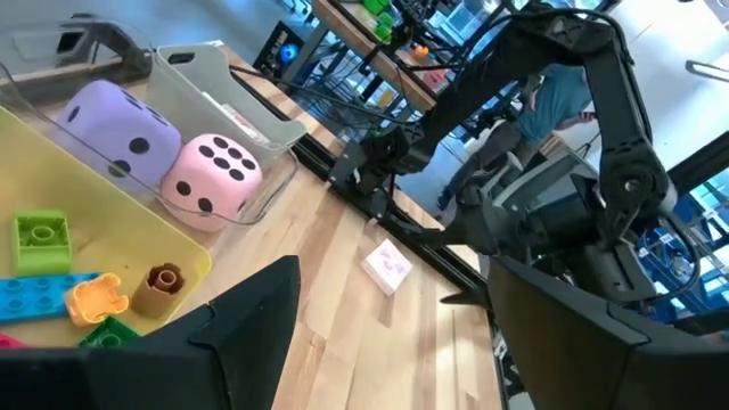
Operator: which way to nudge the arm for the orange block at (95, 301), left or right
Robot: Left, judging by the image.
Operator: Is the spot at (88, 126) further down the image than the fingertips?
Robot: No.
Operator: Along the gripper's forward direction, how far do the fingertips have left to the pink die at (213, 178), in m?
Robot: The pink die at (213, 178) is 0.265 m ahead.
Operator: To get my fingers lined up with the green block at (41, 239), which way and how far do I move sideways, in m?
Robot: Roughly 0.267 m to the left.
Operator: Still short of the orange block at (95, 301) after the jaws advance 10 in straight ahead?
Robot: no
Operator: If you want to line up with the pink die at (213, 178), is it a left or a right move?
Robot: Should be left.
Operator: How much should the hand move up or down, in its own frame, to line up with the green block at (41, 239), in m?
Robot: In the tool frame, the vertical correction needed to align with the green block at (41, 239) is 0.066 m down.
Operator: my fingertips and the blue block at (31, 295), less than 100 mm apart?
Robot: no
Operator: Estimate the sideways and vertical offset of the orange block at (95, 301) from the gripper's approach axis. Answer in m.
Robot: Shift 0.218 m to the left and 0.106 m down.
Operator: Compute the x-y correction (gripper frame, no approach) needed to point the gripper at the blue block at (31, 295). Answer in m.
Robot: The alignment correction needed for the blue block at (31, 295) in the tool frame is 0.258 m to the left and 0.097 m down.
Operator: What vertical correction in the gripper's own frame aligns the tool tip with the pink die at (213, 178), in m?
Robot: For the arm to point straight at the pink die at (213, 178), its up/down shift in the gripper's frame is 0.043 m down.
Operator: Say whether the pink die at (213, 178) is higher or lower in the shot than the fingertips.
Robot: The pink die at (213, 178) is higher in the shot.
